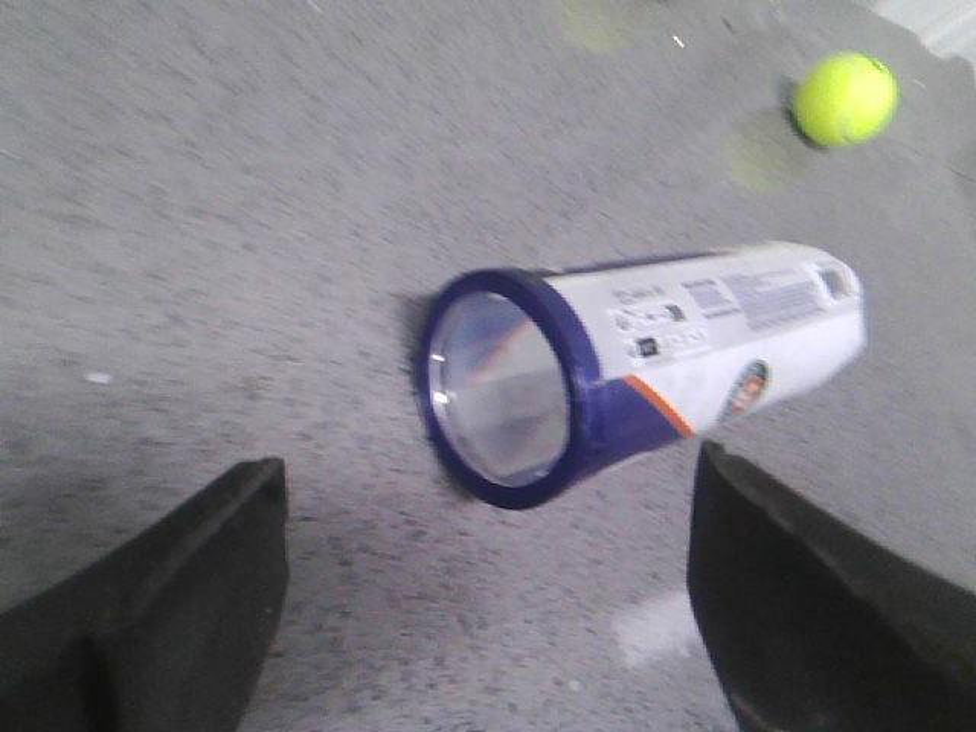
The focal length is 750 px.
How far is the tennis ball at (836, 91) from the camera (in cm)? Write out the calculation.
Actual size ≈ 6.7 cm
Opposite edges: (813, 68), (877, 132)
Size in pixels = √((877 - 813)² + (132 - 68)²) = 91 px
Depth = focal length × actual size / size in pixels = 750 × 6.7 / 91 = 55.2 cm
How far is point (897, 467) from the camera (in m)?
0.451
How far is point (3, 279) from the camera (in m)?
0.204
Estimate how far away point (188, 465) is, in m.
0.213
